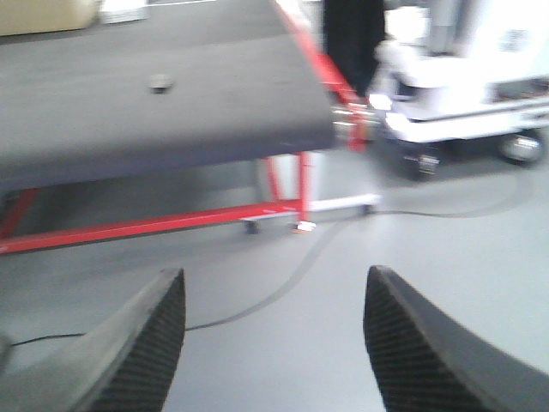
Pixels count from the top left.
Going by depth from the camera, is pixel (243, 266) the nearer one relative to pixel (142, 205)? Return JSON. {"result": true}
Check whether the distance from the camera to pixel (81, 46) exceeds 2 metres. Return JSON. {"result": false}
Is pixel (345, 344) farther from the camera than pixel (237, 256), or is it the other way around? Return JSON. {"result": "pixel (237, 256)"}
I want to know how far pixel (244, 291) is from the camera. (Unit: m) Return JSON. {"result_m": 1.52}
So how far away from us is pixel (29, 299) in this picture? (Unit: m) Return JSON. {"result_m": 1.54}
